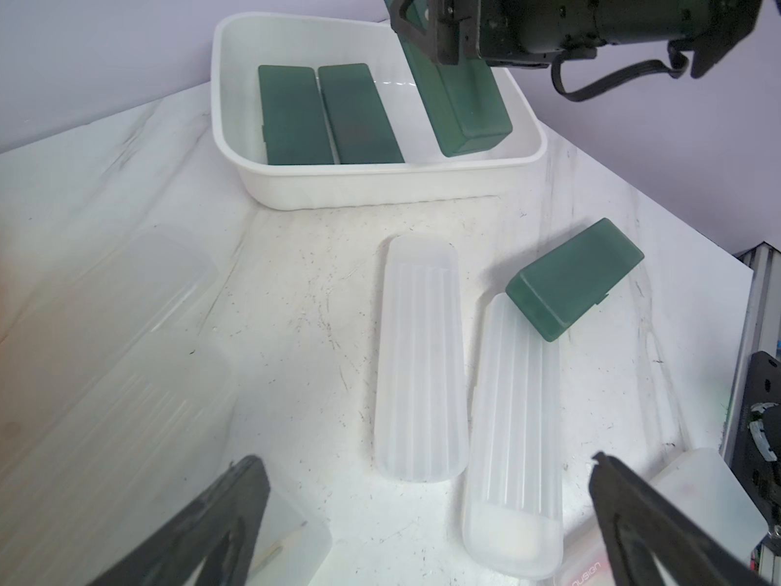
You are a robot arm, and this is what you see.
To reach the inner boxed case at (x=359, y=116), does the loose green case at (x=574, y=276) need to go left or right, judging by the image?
Left
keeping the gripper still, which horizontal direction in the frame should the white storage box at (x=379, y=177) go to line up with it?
Right
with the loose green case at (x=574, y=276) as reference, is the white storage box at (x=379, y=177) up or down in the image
Up
